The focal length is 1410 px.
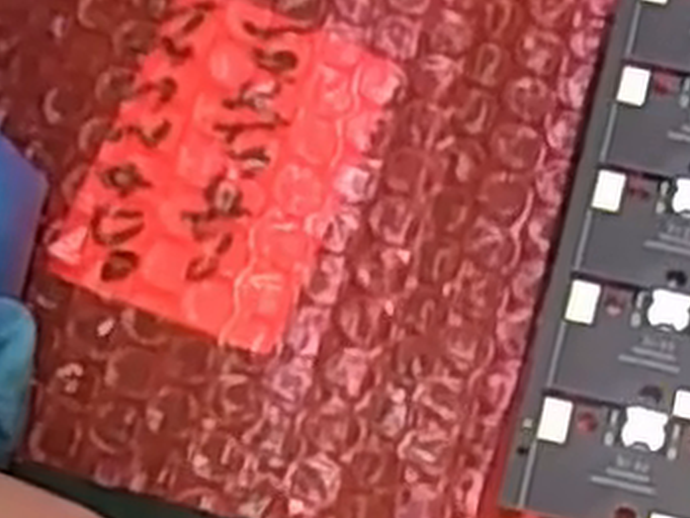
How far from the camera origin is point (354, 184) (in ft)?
0.96

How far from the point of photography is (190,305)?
0.948ft

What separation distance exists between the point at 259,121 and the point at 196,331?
4.6 cm

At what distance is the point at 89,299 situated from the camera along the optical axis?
0.953 ft

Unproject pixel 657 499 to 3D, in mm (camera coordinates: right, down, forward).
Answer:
(54, 42, 239)

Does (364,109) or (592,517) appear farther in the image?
(364,109)

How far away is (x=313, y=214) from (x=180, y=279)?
3.0cm

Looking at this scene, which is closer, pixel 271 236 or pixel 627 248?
pixel 627 248

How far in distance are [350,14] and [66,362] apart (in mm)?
95

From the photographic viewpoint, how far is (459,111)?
0.30 metres

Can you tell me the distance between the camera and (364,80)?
0.30 metres

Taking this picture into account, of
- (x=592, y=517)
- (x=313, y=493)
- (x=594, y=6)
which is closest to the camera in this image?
(x=592, y=517)

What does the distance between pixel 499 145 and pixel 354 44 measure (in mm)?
38

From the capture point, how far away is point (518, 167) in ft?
0.96

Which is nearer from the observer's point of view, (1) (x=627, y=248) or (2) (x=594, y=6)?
(1) (x=627, y=248)

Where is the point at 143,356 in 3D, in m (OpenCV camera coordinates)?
(-0.040, 0.020, 0.286)

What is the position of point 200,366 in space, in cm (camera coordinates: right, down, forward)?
(-2.8, 2.1, 28.3)

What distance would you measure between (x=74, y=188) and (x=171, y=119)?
0.02 metres

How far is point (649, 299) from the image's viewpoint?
251mm

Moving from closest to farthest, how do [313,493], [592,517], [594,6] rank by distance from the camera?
1. [592,517]
2. [313,493]
3. [594,6]

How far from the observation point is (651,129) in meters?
0.26

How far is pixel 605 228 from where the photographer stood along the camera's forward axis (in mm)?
258
